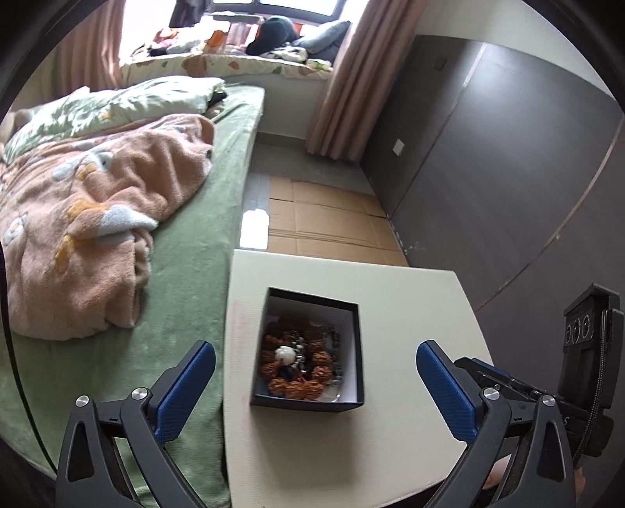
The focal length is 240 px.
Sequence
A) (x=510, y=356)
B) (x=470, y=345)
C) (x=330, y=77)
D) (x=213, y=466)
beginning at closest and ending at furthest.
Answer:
(x=213, y=466), (x=470, y=345), (x=510, y=356), (x=330, y=77)

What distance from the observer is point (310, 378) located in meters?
0.23

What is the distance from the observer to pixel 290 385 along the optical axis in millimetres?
212

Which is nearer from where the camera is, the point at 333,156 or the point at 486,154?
the point at 486,154

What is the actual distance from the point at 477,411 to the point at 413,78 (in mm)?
1650

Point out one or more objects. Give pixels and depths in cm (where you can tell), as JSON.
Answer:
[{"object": "green bed", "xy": [188, 274], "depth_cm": 28.9}, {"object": "peach blanket", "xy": [90, 219]}, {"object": "black box", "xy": [311, 406], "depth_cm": 20.4}, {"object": "jewelry", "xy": [299, 364], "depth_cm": 23.3}, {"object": "cream table", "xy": [410, 297], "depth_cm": 37.9}]

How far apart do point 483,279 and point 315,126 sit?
131.5 centimetres

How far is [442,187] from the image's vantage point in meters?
0.91

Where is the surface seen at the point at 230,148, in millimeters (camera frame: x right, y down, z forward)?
(-214, -313, 528)

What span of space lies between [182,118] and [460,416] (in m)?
0.70

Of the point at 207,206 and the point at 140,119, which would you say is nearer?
the point at 207,206

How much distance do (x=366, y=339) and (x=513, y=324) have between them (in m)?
0.61

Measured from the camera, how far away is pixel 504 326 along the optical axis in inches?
22.95

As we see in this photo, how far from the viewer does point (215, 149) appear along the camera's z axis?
1.656 feet

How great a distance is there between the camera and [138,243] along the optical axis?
24.8cm

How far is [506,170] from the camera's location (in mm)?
580

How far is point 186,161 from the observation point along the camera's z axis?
359 millimetres

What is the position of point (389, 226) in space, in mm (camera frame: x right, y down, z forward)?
(424, -254, 1295)
